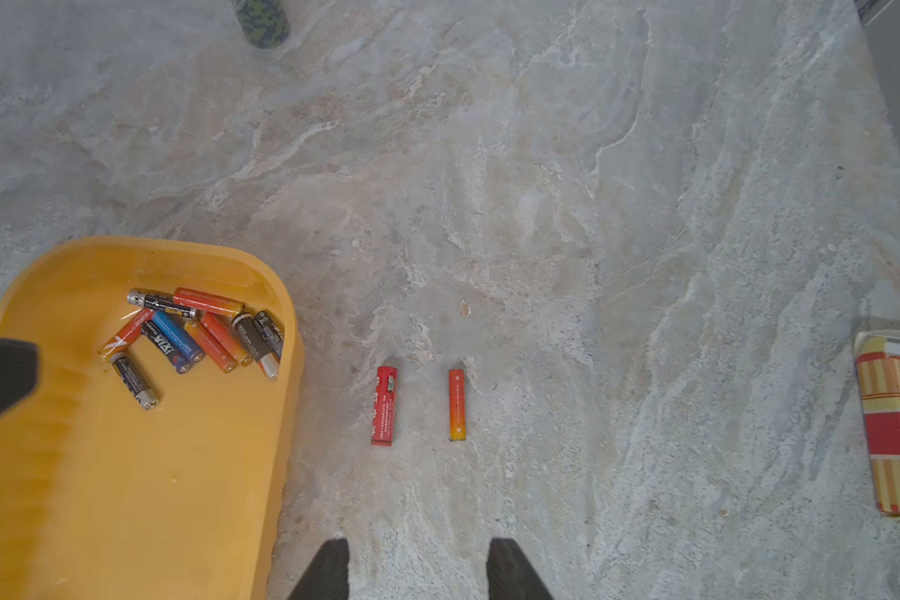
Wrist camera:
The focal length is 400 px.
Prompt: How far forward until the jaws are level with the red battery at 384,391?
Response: It's 6.1 in.

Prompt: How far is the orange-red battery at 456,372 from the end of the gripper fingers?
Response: Close to 7.0 in.

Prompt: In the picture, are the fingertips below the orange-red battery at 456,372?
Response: Yes.

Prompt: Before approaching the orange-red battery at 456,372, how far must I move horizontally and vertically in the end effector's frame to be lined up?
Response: In the gripper's frame, pointing the fingers straight at the orange-red battery at 456,372 calls for a shift of 1.0 in to the right and 2.3 in down.

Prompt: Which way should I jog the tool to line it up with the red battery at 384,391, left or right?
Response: Left for the red battery at 384,391.

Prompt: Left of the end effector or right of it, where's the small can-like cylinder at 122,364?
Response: Left, judging by the image.

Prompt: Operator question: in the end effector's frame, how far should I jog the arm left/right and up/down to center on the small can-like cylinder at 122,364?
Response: It's 8.0 in to the left and 2.2 in down.

